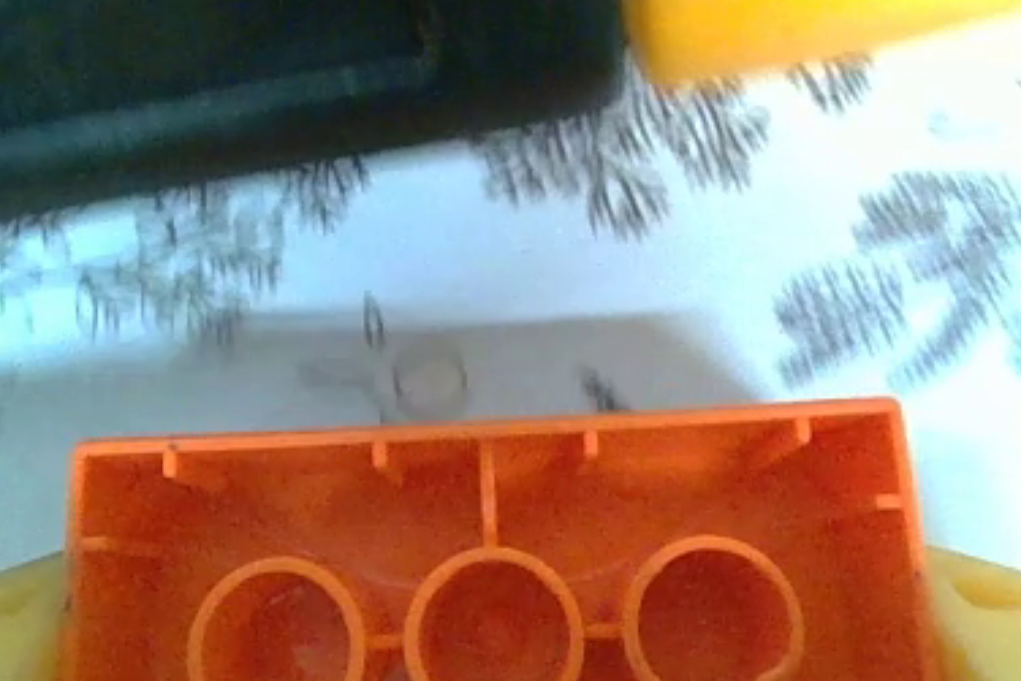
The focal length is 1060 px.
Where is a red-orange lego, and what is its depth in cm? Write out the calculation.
Pixel: (634, 636)
Edges: (66, 633), (930, 633)
Span in the image = 930 - 66 = 864 px
Real span ≈ 6.7 cm
Distance from the camera = focal length * real span / span in the image = 1060 * 6.7 / 864 = 8.2 cm
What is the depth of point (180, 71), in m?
0.080
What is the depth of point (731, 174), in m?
0.112
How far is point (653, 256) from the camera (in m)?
0.110
